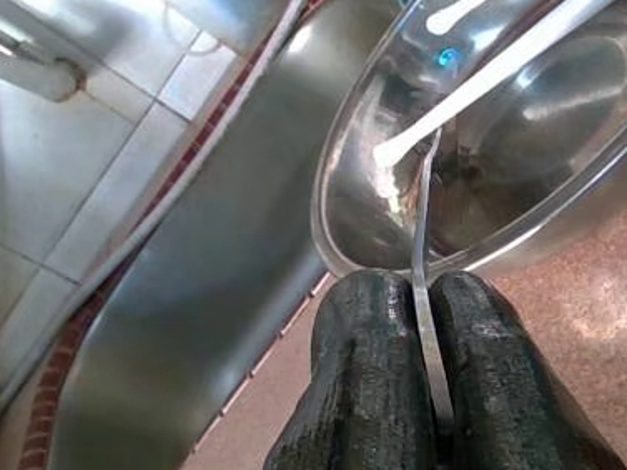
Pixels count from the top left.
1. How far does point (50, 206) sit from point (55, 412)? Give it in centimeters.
About 19.0 centimeters, straight-line.
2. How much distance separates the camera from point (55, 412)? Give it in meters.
It's 0.519 meters away.
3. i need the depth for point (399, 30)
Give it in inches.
9.1 inches or so.
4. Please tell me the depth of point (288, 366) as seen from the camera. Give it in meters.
Somewhere near 0.237 meters.
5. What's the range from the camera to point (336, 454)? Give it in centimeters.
Point (336, 454) sits about 6.1 centimeters away.
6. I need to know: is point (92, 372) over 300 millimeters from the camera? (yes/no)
yes
